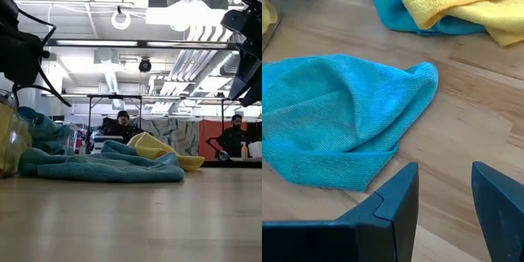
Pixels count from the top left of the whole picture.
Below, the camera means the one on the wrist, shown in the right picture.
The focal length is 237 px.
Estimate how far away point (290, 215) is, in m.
0.25
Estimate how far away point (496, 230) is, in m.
0.08
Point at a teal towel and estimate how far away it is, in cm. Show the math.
Location: (330, 115)
Opposite edges: (323, 186), (334, 54)
Apparent span = sqrt((334 - 323)^2 + (186 - 54)^2) = 132 px
True span ≈ 14.9 cm
Distance = focal length * true span / apparent span = 237 * 14.9 / 132 = 26.8 cm
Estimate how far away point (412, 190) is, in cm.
8.0
